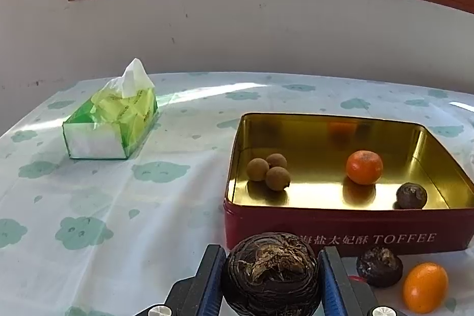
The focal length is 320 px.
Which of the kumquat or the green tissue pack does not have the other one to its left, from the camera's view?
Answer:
the green tissue pack
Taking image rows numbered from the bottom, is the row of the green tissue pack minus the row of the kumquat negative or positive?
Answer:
positive
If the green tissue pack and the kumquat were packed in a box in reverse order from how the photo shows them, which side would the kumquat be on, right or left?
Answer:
left
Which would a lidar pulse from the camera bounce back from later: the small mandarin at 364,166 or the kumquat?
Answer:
the small mandarin
